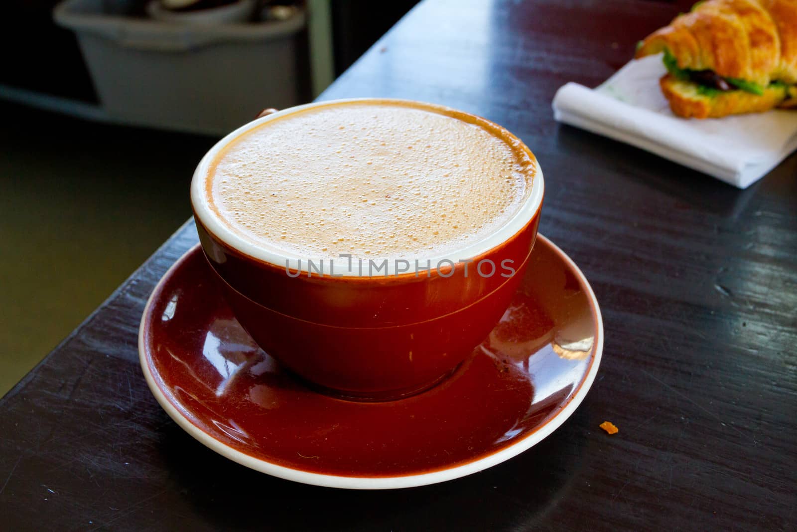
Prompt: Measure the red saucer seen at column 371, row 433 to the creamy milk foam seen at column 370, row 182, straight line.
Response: 8.6 centimeters

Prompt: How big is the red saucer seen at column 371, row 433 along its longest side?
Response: 15.2 centimeters

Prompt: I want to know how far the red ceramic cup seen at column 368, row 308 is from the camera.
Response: 29.5 centimeters

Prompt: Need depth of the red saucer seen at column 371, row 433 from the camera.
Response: 32.2 centimeters

